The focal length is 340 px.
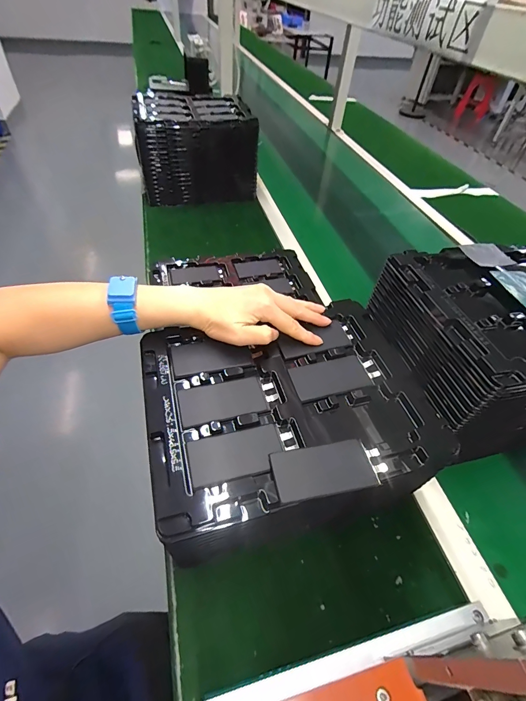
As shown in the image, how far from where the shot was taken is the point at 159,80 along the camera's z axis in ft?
3.762

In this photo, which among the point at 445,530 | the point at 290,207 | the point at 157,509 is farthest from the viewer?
the point at 290,207

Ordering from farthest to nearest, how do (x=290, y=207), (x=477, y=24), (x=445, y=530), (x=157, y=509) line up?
(x=290, y=207)
(x=445, y=530)
(x=477, y=24)
(x=157, y=509)

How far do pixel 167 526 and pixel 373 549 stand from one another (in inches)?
9.82

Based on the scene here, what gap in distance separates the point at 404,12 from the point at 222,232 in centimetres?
48.1

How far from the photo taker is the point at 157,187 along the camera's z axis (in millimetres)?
824

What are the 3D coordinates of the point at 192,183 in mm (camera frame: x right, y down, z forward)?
(-175, -416, 844)

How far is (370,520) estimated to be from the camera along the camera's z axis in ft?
1.310

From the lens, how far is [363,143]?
4.586ft

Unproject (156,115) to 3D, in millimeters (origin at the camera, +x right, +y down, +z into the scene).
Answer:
(-252, -557, 804)

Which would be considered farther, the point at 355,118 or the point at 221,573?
the point at 355,118

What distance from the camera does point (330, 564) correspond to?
1.209 feet

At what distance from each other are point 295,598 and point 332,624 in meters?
0.040

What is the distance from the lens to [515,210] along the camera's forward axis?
976 mm

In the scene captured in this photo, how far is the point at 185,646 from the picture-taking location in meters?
0.322

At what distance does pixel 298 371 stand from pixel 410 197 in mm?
880

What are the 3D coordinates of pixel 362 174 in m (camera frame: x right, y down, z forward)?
(0.343, -0.608, 1.172)

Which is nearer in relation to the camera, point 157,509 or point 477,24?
point 157,509

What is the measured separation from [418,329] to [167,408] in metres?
0.299

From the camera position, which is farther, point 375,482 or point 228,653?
point 228,653

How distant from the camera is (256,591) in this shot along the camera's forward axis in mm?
353

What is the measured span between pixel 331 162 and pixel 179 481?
142.7 centimetres

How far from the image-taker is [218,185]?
2.814 ft
